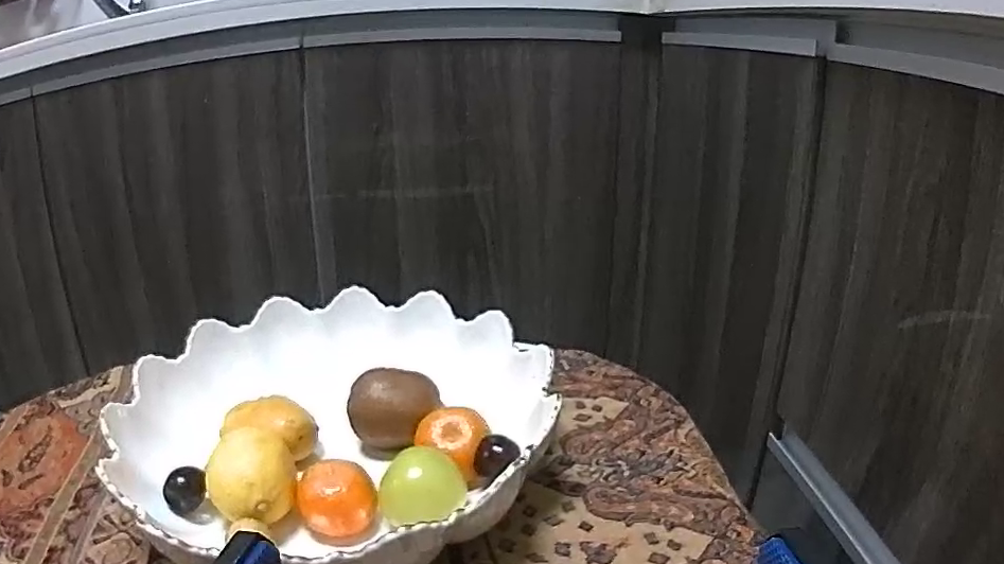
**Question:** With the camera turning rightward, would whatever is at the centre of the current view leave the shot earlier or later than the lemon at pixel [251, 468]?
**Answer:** Later

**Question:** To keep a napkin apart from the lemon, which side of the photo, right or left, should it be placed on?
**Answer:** Right

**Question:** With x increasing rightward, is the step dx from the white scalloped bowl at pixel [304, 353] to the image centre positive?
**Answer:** Yes

